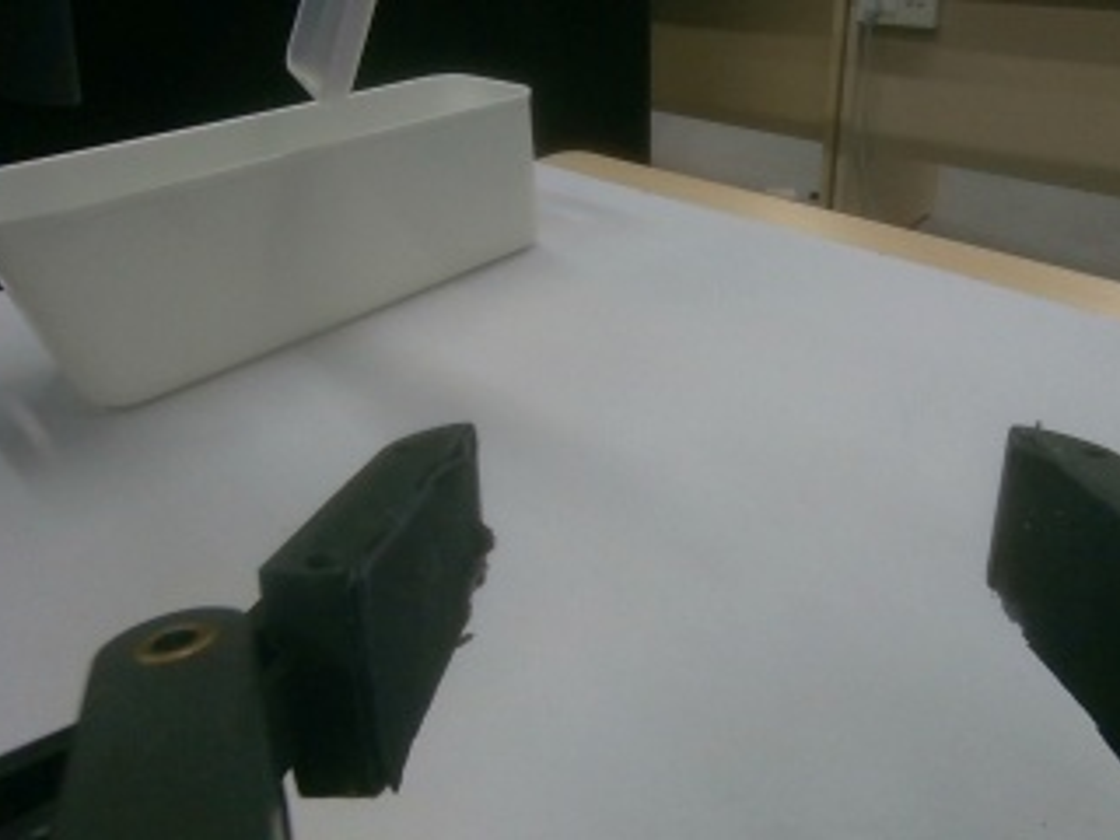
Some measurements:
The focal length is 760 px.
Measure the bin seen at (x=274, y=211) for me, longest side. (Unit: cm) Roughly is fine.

Approximately 26 centimetres

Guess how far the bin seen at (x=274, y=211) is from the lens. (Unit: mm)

Approximately 361 millimetres

